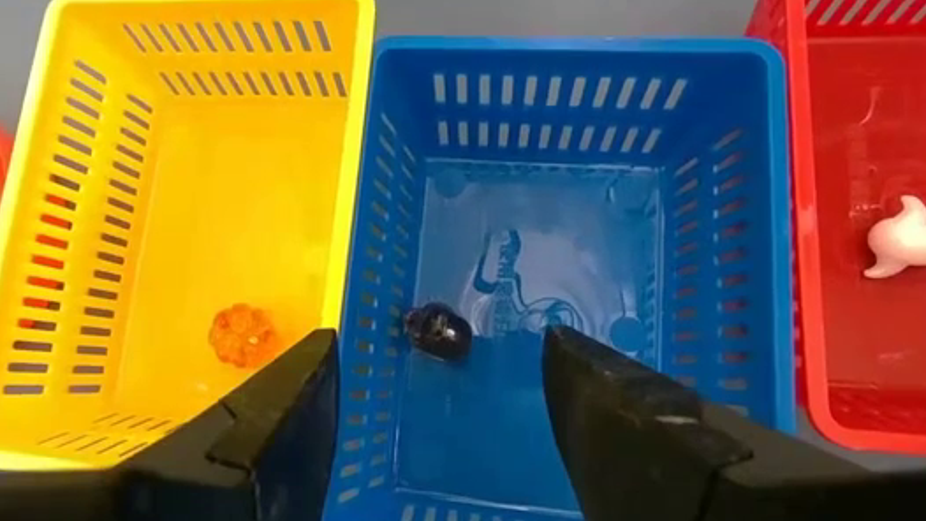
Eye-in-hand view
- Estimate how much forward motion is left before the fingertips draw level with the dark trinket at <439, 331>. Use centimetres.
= 7.5
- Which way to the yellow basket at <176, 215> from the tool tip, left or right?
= left
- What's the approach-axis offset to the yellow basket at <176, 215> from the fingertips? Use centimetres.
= 12.8
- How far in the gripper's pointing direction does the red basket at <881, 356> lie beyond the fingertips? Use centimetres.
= 6.2
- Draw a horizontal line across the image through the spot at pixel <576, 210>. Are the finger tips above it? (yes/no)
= No
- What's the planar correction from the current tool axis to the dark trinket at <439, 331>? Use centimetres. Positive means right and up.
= (0.8, -3.1)
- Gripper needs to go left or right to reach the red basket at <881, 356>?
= right
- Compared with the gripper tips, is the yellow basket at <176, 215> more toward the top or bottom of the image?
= Top
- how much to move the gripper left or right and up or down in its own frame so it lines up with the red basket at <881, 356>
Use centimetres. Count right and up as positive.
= (14.6, -3.3)
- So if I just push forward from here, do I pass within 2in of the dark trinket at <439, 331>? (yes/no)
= Yes
